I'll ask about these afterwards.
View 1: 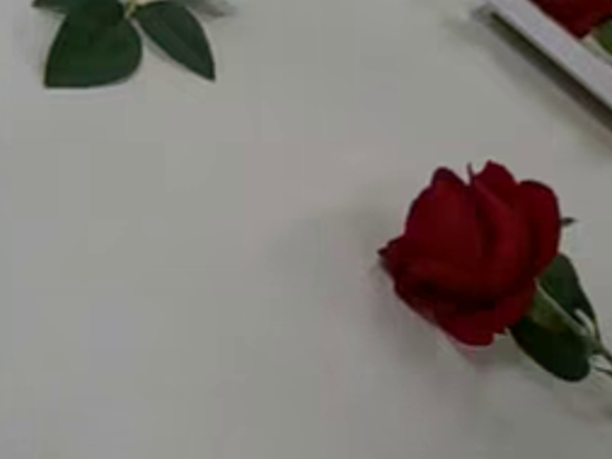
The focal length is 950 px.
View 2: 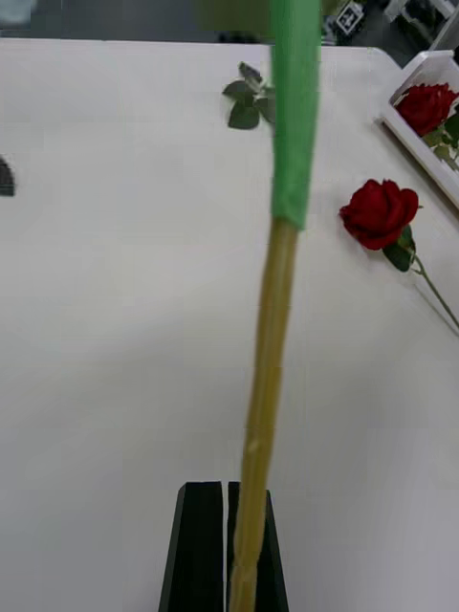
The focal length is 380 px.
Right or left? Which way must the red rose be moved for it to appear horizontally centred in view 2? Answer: left
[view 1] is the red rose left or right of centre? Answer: right
